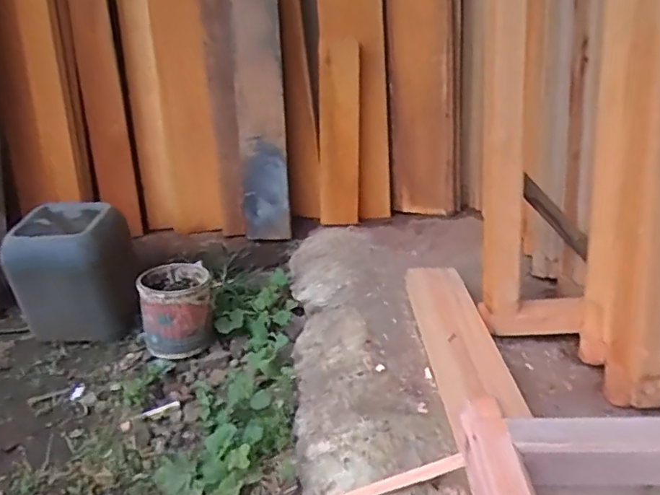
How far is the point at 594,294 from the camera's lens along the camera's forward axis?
1.072 metres

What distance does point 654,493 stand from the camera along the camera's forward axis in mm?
692

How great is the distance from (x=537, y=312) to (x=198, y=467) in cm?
76.9

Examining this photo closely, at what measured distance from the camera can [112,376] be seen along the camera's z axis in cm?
128.0

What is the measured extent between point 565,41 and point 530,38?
124 millimetres

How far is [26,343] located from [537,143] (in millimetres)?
1469

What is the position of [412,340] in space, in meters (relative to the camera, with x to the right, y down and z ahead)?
(0.181, 0.204, 1.158)

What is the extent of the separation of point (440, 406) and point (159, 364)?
70.7cm

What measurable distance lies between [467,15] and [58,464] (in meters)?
1.617

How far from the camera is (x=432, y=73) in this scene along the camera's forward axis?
169.8cm

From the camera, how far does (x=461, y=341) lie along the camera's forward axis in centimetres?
105.1

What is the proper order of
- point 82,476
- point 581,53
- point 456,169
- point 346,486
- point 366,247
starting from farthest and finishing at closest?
point 456,169 → point 366,247 → point 581,53 → point 82,476 → point 346,486

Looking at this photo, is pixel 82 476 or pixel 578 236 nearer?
pixel 82 476

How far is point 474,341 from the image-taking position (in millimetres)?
1038

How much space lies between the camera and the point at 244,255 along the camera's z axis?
168.5 cm

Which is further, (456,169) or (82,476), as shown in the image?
(456,169)

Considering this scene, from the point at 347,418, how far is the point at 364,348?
0.200 m

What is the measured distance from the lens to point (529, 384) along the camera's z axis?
102.5 centimetres

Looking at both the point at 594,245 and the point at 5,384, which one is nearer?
the point at 594,245

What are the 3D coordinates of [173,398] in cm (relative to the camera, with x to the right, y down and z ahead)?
(-36.2, 34.9, 120.1)

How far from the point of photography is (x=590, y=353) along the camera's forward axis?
106.2cm

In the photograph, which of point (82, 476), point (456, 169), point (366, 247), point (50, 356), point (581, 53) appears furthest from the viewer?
point (456, 169)

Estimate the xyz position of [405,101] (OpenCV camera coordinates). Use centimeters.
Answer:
(24.8, -48.4, 173.9)
